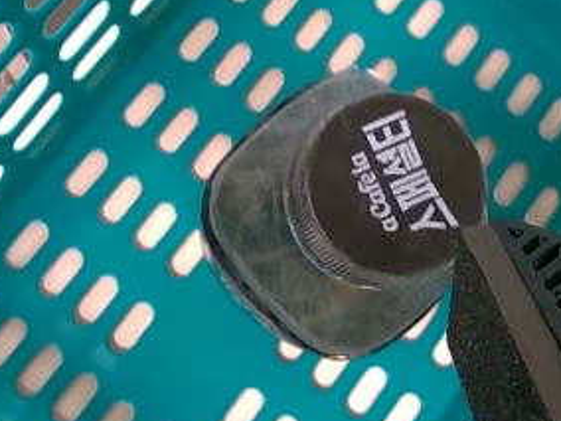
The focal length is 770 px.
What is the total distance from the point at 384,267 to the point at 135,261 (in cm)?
17.8

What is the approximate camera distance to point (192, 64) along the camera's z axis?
329mm

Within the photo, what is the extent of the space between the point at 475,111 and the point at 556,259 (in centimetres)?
24.5

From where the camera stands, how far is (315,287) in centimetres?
18.6

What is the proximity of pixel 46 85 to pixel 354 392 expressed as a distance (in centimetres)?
17.1

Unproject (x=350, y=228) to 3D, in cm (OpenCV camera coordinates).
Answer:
(1.4, 0.3, 15.6)

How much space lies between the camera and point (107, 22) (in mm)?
279

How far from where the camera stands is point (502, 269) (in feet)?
0.351

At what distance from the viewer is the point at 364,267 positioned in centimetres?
15.6

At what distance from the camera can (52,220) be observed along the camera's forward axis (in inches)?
12.28

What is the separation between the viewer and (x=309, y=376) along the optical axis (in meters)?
0.318

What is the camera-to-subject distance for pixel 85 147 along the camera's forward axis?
0.317 meters

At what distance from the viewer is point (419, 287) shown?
16.6cm

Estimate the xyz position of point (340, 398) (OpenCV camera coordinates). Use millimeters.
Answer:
(24, 76, 319)

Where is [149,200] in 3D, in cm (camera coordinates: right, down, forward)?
(-5.5, -0.4, 31.8)

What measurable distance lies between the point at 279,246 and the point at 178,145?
149 millimetres

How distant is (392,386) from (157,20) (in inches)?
7.04
